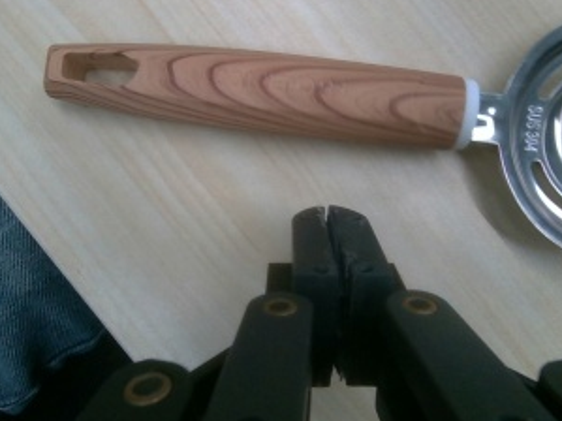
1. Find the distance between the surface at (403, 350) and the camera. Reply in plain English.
The depth is 61 millimeters.
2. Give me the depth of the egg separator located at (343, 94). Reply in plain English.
Close to 119 millimeters.
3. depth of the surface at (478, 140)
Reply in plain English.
Roughly 125 millimeters.
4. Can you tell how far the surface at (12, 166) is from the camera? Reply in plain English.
Roughly 136 millimeters from the viewpoint.
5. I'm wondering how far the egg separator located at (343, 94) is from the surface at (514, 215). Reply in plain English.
Just about 70 millimeters.
